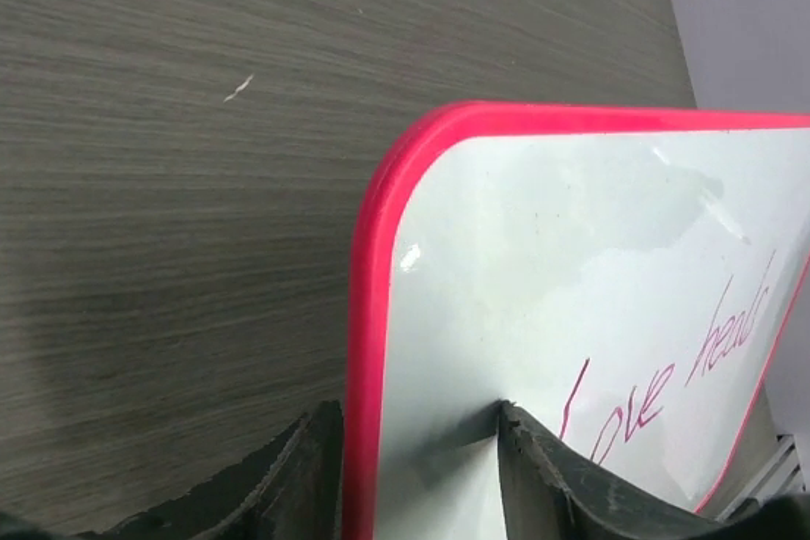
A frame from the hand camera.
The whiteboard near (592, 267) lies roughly 2.5 inches from the fingertips.
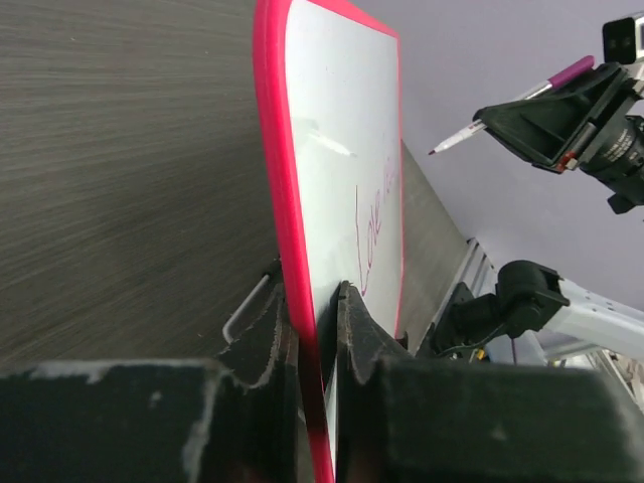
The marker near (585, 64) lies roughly 15.0 inches from the fingertips.
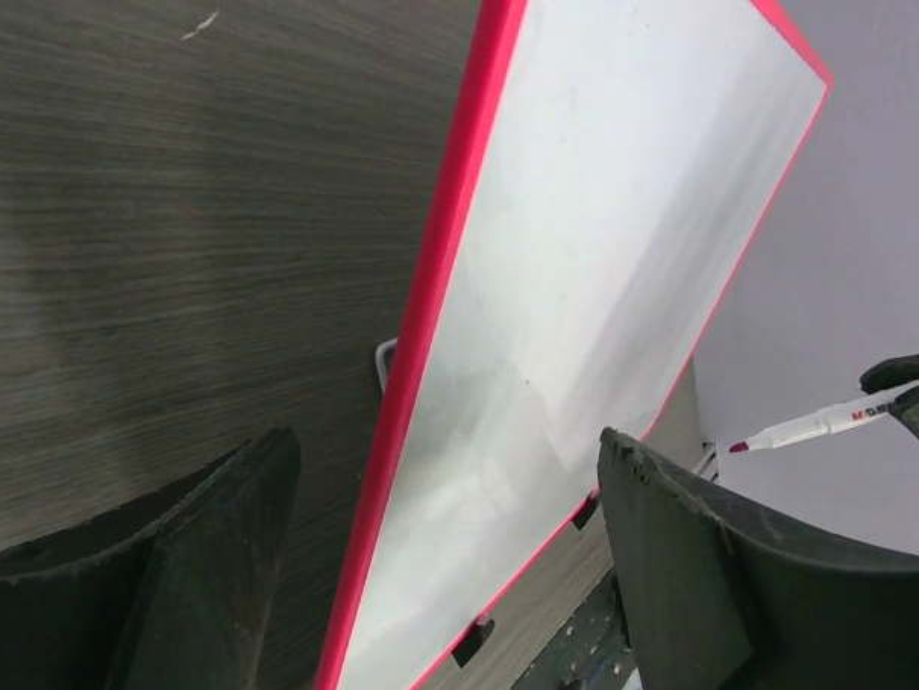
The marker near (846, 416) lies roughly 6.3 inches from the fingertips.
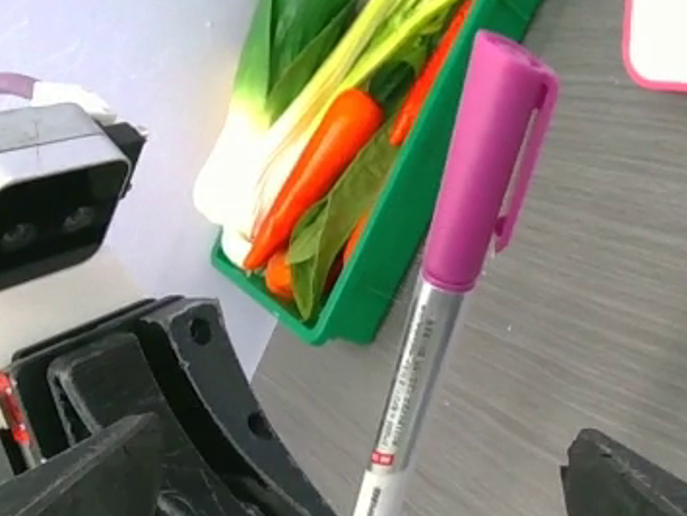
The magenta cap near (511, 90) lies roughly 2.8 inches from the fingertips.
